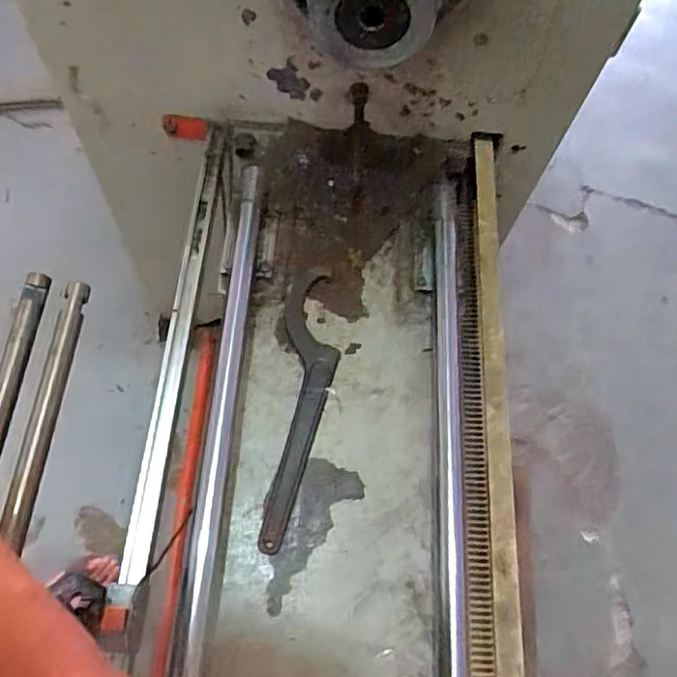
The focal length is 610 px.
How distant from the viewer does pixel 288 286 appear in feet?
2.361

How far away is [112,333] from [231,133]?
0.724 meters

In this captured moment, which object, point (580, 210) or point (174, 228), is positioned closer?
point (174, 228)

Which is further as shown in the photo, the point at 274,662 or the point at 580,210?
the point at 580,210

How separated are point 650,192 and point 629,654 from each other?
1.212 m

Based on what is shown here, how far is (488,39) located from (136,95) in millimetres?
454

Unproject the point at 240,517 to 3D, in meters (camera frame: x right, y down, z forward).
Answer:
(-0.100, 0.182, 0.618)

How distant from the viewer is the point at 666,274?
1.558 metres

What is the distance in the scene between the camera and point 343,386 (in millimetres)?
682

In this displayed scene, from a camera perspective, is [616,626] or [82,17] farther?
[616,626]

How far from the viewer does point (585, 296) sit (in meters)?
1.523

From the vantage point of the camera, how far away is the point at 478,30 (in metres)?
0.681

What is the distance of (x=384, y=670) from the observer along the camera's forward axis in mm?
573

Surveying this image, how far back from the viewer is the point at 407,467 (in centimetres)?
65.0

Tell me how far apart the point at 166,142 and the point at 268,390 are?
43.9cm

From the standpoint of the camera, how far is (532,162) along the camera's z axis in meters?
0.850

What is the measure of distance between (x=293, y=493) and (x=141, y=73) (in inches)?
22.29

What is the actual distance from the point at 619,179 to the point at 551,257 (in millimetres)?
394

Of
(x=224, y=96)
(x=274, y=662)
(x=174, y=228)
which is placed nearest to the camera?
(x=274, y=662)

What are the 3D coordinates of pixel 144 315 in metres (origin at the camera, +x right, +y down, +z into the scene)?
(-0.443, -0.052, 1.389)

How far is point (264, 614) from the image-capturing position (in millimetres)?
589

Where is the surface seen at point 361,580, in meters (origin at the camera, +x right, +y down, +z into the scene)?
(0.023, 0.241, 0.604)

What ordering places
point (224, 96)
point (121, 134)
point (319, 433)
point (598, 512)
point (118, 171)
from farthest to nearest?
point (598, 512) → point (118, 171) → point (121, 134) → point (224, 96) → point (319, 433)
